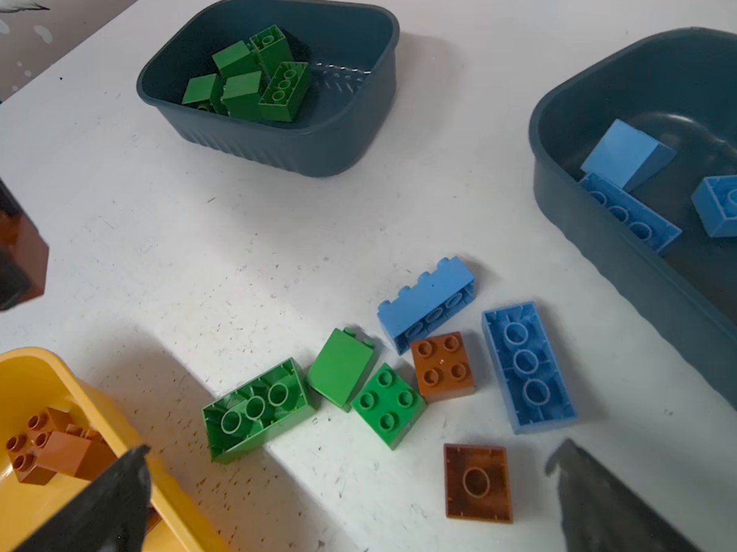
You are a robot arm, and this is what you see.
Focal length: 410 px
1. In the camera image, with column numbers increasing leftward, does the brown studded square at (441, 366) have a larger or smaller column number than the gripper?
Smaller.
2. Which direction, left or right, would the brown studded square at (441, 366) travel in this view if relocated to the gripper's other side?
Left.
